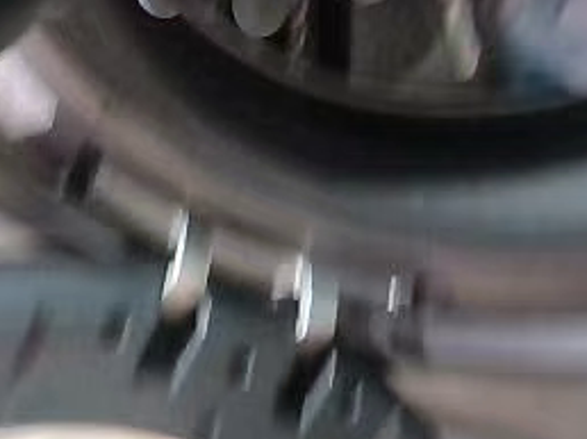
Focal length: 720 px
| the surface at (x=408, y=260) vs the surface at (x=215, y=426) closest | The surface at (x=215, y=426) |
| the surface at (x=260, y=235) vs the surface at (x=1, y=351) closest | The surface at (x=1, y=351) |
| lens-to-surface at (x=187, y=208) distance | 0.32 m |
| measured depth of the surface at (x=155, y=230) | 0.32 m |
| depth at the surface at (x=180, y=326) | 0.30 m |
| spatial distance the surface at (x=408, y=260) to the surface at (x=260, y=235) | 0.07 m |
